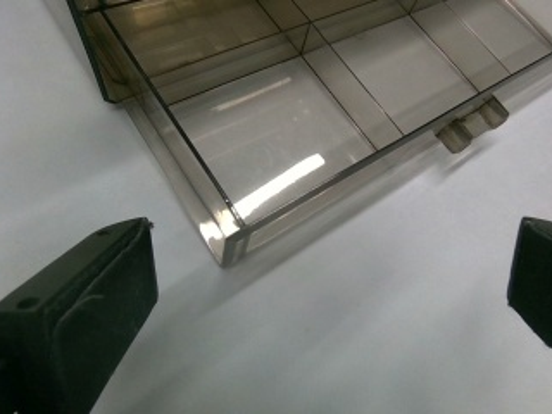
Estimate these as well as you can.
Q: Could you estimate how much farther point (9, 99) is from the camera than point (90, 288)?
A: Depth difference is 3.0 inches.
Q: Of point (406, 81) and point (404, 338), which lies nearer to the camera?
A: Point (404, 338), I think.
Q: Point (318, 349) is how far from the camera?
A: Looks like 4.8 inches.
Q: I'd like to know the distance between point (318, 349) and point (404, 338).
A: Best guess: 1.2 inches.
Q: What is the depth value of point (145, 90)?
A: That's 4.9 inches.
